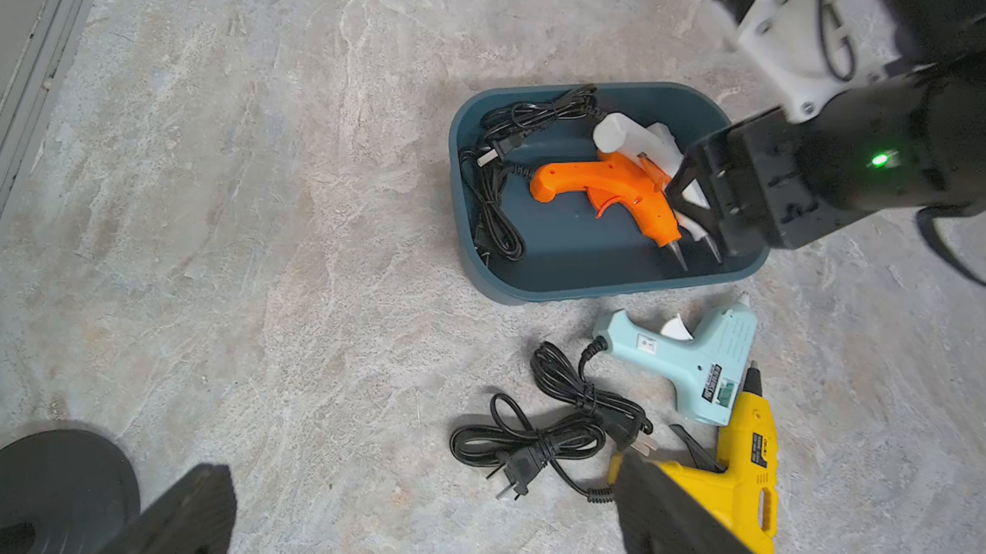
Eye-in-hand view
Input: Calculate the gripper-frame translation, excluding approach, that aligns the gripper with the yellow glue gun at (733, 486). A rough figure will do. Say it as you would aloud.
Output: Two hundred eleven millimetres right, then two hundred eleven millimetres down.
Input: Distance from the jaw tips to the pale blue glue gun at (701, 360) along the approach axis? A rough figure will do. Say it as you would aloud.
Output: Two hundred one millimetres.
Input: the depth at the yellow glue gun at (733, 486)? A rough figure will do. Say it as you would aloud.
Output: Three hundred eighteen millimetres.
Input: How far apart are the fingertips and the orange glue gun at (614, 180)? A rough figure will do. Say it as you would aloud.
Output: Three hundred forty-four millimetres.
Input: What lateral offset separates the pale blue glue gun at (701, 360) from the gripper's fingertips? A rough figure will do. Say it as you would aloud.
Output: Two hundred six millimetres right.
